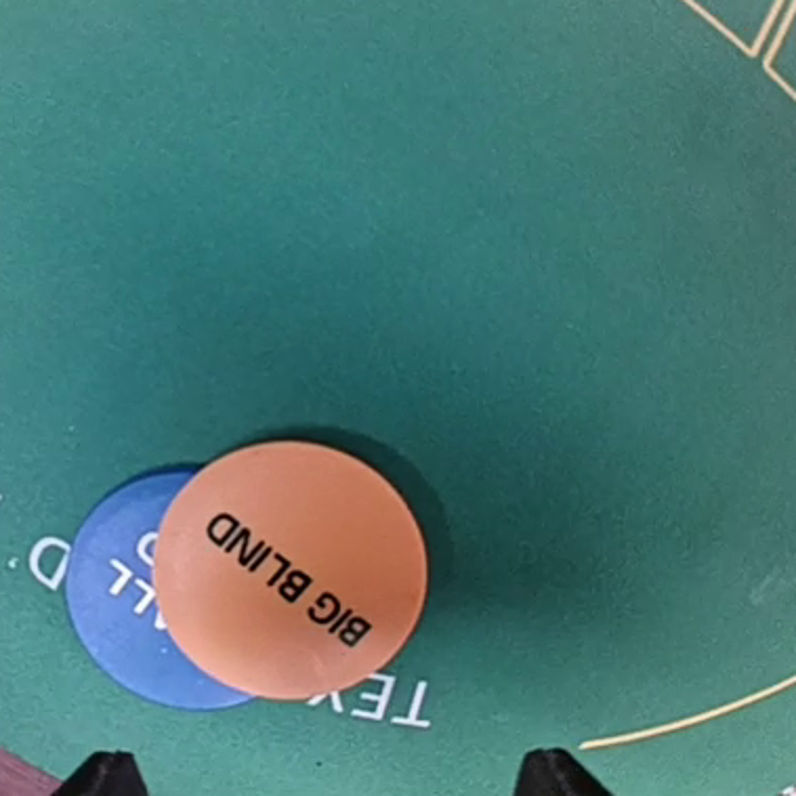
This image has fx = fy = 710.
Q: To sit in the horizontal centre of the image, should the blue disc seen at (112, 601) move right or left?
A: right
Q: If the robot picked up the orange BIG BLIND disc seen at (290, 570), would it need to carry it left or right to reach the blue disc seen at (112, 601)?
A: left
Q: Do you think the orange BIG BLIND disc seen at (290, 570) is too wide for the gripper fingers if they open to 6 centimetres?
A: no
